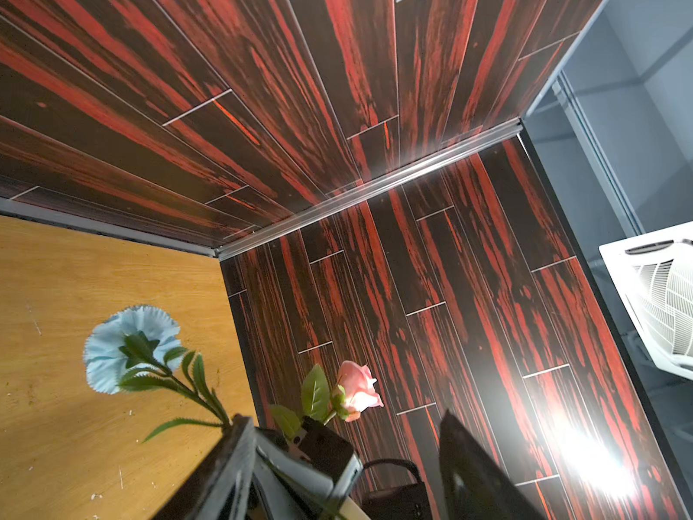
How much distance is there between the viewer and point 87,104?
318 millimetres

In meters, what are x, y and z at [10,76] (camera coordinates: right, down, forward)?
(-0.314, -0.160, 0.266)

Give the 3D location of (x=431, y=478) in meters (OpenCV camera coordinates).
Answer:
(0.220, 0.534, 0.759)

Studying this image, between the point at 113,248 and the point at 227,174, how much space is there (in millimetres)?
264

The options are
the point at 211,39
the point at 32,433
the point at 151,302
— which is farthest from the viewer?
the point at 151,302

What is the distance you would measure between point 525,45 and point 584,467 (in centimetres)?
87.4

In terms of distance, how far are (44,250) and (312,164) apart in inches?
18.73

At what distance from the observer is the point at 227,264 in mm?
933

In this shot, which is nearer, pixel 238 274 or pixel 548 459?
pixel 548 459

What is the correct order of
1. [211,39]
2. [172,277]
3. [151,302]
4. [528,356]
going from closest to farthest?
[211,39], [151,302], [172,277], [528,356]

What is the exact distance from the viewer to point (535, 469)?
2.359 ft

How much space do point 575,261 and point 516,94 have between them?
41.9 cm

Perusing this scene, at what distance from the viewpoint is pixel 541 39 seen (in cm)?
50.2

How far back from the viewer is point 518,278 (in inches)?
30.66

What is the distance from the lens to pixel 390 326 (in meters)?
0.823

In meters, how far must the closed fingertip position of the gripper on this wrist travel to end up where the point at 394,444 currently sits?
0.815

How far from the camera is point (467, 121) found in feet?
2.281

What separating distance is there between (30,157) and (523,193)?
0.985 m

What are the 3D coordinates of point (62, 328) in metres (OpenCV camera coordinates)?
(-0.434, 0.098, 0.431)

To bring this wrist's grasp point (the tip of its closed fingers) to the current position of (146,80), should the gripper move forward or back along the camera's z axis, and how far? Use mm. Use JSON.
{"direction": "forward", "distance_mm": 221}

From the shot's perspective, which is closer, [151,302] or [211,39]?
[211,39]

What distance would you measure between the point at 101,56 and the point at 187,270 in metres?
0.538

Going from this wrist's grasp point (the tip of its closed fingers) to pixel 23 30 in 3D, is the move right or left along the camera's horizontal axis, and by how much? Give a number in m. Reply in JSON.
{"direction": "left", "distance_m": 0.268}

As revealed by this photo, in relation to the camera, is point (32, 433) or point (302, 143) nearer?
point (32, 433)

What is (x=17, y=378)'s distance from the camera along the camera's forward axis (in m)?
0.365

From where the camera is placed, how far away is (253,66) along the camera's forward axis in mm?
347

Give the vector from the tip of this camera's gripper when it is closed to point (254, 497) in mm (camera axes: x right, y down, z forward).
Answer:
(-49, 70, 61)
